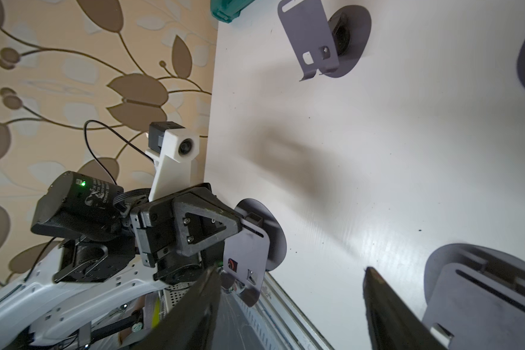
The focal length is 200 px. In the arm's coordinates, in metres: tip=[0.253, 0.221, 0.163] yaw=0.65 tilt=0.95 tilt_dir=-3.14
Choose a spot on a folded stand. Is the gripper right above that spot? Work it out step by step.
Folded stand: pixel (488, 296)
Going straight down, the gripper lands at: (410, 228)
Offset right in the picture: about 0.056 m
Offset up in the picture: about -0.034 m
Picture right, in the arm's axes = (cos(yaw), sin(yaw)) = (cos(0.65), sin(0.65)) = (0.796, 0.605)
Picture up, in the arm's axes = (-sin(yaw), cos(yaw)) = (-0.605, 0.796)
Move = offset right * picture right + offset up * picture up = 0.056 * (0.796, 0.605) + (-0.034) * (-0.605, 0.796) = (0.065, 0.007) m
Goal = tip + move = (0.253, 0.221) + (0.065, 0.007) = (0.318, 0.228) m
Distance to move = sqrt(0.065^2 + 0.007^2) = 0.065 m
Lined up (within 0.02 m)? 0.065 >= 0.02, so no
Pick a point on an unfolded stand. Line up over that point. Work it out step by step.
Unfolded stand: pixel (321, 38)
Going straight down, the gripper lands at: (410, 228)
Offset right in the picture: about -0.064 m
Offset up in the picture: about 0.190 m
Picture right, in the arm's axes = (cos(yaw), sin(yaw)) = (cos(0.65), sin(0.65)) = (0.796, 0.605)
Picture up, in the arm's axes = (-sin(yaw), cos(yaw)) = (-0.605, 0.796)
Move = offset right * picture right + offset up * picture up = -0.064 * (0.796, 0.605) + 0.190 * (-0.605, 0.796) = (-0.166, 0.113) m
Goal = tip + move = (0.253, 0.221) + (-0.166, 0.113) = (0.087, 0.334) m
Distance to move = sqrt((-0.166)^2 + 0.113^2) = 0.201 m
Lined up before the move (within 0.02 m)? 0.201 >= 0.02, so no
